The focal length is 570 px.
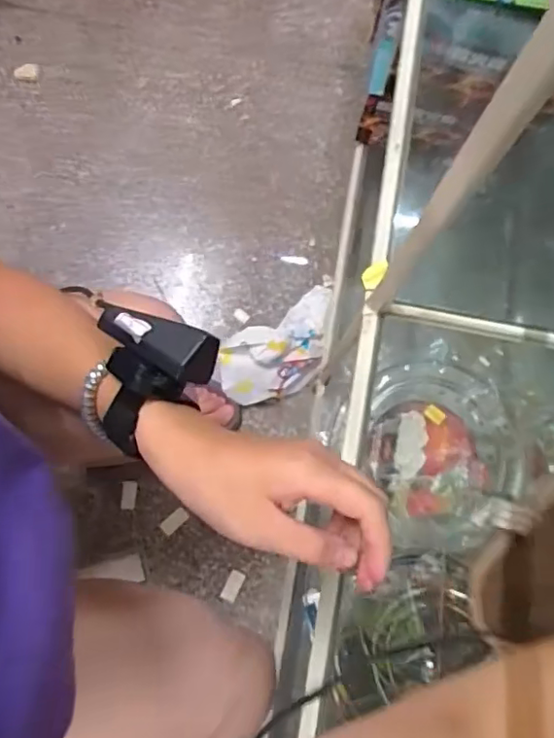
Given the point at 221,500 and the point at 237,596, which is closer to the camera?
the point at 221,500

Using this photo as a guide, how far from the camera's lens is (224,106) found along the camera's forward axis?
96.5 centimetres

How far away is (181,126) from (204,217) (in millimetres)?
175

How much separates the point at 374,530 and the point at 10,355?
0.25m

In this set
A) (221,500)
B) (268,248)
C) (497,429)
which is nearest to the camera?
(221,500)

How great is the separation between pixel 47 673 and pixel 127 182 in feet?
2.71

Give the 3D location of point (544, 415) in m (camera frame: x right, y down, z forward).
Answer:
(0.332, 0.058, 0.710)

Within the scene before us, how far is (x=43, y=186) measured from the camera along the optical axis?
37.09 inches

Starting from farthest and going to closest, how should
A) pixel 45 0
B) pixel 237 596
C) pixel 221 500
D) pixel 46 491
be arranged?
pixel 45 0, pixel 237 596, pixel 46 491, pixel 221 500

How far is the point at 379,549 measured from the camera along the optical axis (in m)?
0.29

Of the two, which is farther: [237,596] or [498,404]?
[237,596]

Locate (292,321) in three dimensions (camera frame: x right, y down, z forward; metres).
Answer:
(0.023, -0.071, 0.849)

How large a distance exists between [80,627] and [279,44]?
95.8cm

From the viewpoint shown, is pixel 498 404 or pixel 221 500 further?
pixel 498 404

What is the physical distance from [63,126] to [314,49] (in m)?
0.46

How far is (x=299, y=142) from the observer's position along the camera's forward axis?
3.114 feet

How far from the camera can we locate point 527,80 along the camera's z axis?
0.18 meters

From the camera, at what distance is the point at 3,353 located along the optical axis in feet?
1.23

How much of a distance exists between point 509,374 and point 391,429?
177 mm

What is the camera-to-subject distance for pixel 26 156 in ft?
3.12

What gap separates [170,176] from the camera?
939mm

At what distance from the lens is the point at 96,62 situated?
990 millimetres

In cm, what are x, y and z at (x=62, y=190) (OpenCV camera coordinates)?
(-35.4, -29.5, 93.7)
